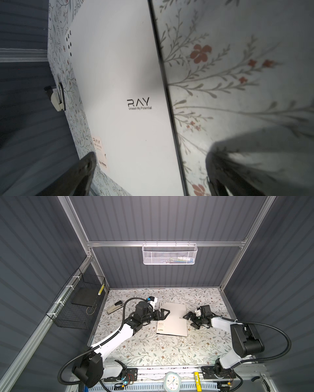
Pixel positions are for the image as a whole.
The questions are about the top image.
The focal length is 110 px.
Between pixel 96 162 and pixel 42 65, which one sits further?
pixel 42 65

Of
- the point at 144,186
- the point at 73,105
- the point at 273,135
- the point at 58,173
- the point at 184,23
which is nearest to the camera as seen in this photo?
the point at 273,135

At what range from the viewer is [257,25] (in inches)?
2.40

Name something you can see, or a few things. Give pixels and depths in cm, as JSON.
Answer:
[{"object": "stapler", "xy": [57, 97], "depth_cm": 51.8}]

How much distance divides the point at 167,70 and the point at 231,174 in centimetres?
8.7

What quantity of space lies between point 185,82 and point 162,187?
0.137 m

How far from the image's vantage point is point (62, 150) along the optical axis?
63.0cm

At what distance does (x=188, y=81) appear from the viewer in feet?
0.311

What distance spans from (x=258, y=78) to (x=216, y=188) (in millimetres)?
78

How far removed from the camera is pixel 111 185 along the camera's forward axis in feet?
1.026

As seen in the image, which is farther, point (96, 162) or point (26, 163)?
point (26, 163)

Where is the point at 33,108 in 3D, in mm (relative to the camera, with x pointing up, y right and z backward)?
(-65, -624, -582)

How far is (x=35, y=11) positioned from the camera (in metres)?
0.408

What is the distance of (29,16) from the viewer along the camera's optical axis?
421 mm

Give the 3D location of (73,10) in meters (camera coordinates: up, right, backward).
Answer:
(0.165, -0.161, -0.227)

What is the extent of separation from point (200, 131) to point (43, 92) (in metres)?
0.836

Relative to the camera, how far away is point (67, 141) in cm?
65.1

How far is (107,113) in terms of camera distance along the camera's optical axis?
0.671 feet
